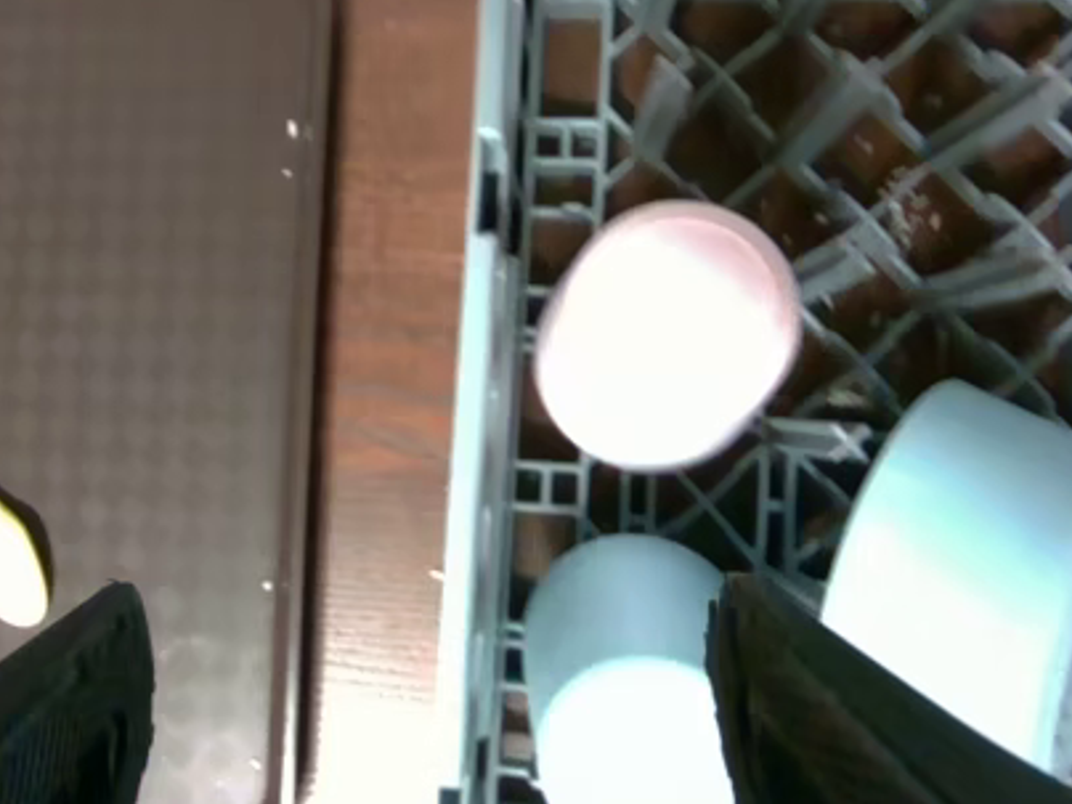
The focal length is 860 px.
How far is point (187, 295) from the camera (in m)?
0.368
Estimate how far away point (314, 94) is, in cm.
36.5
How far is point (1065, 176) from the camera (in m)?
0.306
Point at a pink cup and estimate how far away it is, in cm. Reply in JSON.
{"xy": [667, 346], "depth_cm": 21.0}
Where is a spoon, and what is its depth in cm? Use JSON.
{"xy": [1, 555], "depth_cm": 36.9}
